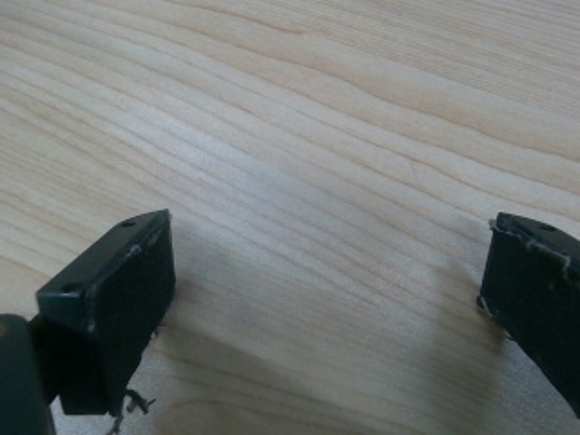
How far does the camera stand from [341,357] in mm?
95

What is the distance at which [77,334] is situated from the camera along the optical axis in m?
0.060

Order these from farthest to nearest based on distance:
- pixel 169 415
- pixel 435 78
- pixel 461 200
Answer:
pixel 435 78, pixel 461 200, pixel 169 415

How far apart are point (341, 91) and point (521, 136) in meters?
0.060

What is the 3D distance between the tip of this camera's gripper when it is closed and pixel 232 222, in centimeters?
2.5

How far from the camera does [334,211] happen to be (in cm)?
11.3

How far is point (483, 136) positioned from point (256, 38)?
87mm

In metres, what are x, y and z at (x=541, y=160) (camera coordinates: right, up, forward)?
(0.078, 0.018, 0.121)

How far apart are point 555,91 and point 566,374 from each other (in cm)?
10.7

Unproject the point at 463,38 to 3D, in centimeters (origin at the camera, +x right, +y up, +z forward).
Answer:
(6.5, 6.7, 14.6)

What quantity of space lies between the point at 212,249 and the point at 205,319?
0.019 metres

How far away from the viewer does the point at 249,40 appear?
14.5 cm

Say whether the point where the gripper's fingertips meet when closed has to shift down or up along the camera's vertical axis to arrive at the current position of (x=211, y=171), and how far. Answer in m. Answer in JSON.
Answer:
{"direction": "up", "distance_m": 0.020}

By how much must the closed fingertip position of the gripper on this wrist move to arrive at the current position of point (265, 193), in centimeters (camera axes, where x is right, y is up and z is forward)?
(-1.6, 1.4, 0.3)

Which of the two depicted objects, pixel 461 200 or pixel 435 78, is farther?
pixel 435 78

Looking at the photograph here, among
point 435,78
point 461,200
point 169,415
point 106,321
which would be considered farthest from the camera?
point 435,78

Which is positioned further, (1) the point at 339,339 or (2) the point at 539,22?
(2) the point at 539,22

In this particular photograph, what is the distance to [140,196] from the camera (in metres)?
0.115

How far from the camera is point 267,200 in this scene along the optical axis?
11.5cm

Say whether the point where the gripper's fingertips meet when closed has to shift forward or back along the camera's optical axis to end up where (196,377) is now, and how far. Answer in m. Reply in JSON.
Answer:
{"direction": "back", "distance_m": 0.020}

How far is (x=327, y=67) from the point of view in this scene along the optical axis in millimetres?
139

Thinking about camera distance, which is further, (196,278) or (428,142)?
(428,142)

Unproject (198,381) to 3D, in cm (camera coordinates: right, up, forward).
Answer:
(-2.1, -3.9, 9.2)

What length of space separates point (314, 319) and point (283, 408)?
22mm

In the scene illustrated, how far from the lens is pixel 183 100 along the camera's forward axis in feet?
0.433

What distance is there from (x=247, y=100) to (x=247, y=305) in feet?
0.227

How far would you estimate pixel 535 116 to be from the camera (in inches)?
5.09
